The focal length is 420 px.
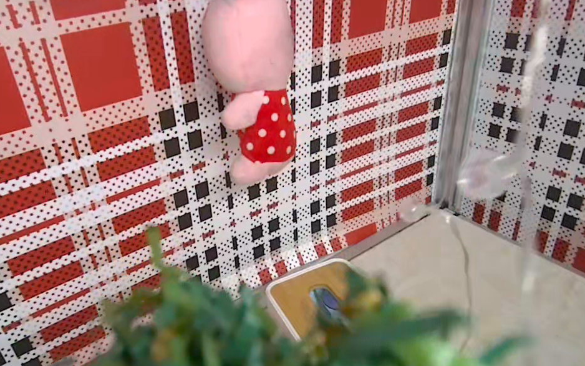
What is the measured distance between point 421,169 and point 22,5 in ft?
2.165

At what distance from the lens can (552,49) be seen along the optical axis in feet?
2.142

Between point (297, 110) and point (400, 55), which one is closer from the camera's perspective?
point (297, 110)

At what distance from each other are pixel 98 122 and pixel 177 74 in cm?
9.9

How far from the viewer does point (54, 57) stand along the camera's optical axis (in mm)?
378

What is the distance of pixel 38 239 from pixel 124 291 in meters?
0.134

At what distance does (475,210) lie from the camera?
830mm

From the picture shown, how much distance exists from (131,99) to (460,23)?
1.756 feet

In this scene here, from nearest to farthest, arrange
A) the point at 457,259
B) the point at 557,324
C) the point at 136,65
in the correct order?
1. the point at 136,65
2. the point at 557,324
3. the point at 457,259

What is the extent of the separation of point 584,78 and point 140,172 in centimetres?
60.7

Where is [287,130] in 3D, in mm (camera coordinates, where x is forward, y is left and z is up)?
(454, 8, 51)

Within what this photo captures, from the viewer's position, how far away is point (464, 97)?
757 mm

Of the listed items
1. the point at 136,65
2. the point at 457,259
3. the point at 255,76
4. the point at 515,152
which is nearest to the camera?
the point at 255,76

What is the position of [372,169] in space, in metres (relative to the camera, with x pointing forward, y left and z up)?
(0.732, -0.130, 0.019)

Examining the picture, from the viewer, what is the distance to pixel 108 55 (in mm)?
409

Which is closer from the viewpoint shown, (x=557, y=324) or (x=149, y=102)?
(x=149, y=102)

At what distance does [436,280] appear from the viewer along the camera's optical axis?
633 mm

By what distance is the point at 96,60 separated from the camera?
40.3 centimetres

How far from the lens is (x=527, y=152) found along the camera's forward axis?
28.46 inches

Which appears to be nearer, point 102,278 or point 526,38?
point 102,278

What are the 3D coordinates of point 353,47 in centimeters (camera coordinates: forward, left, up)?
(61.2, -8.2, 17.5)

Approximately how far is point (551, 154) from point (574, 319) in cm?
24.4

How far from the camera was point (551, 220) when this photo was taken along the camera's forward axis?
2.384 feet
